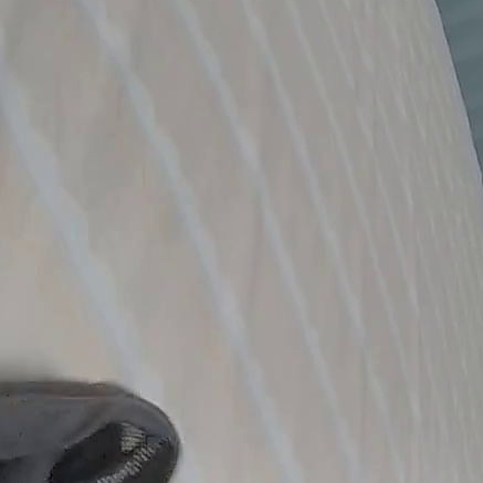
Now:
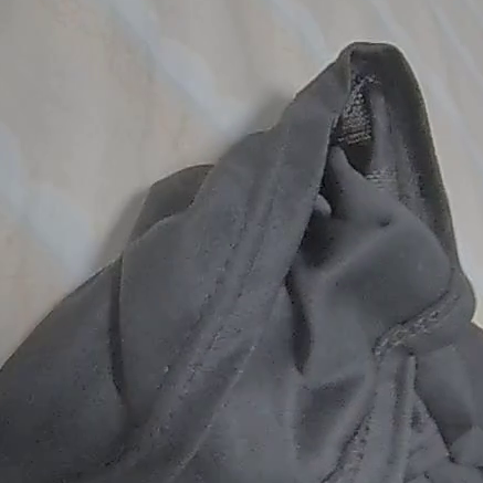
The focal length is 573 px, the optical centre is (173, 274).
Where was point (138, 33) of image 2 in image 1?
out of view
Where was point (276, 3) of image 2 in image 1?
[42, 191]
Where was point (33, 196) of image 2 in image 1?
out of view
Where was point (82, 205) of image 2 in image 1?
out of view
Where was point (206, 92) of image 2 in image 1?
out of view
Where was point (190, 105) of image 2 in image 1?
out of view
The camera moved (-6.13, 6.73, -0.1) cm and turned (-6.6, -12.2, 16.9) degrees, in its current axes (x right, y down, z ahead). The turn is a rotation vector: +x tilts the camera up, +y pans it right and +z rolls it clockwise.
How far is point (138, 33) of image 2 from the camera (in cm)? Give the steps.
Match in image 1: out of view, so can't triangulate
Depth by eye: about 18.4 cm
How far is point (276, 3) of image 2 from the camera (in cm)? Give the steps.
Match in image 1: (42, 191)
Lens distortion: too large to triangulate
Depth by eye: about 23.4 cm
